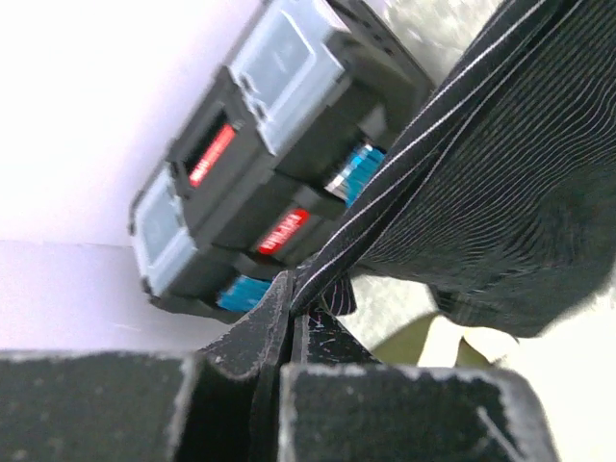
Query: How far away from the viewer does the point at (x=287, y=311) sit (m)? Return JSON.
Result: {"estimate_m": 0.104}
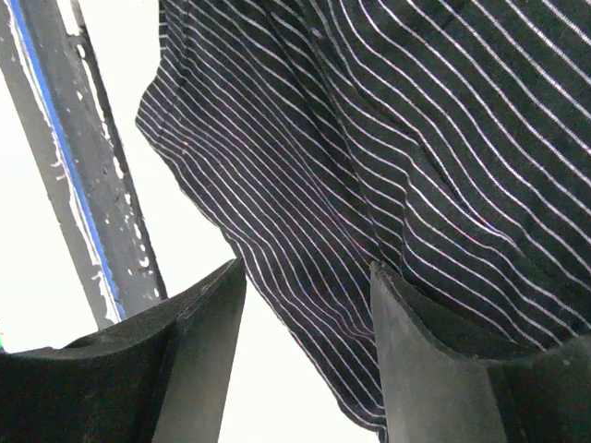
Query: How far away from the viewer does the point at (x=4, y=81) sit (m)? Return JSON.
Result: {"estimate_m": 0.306}
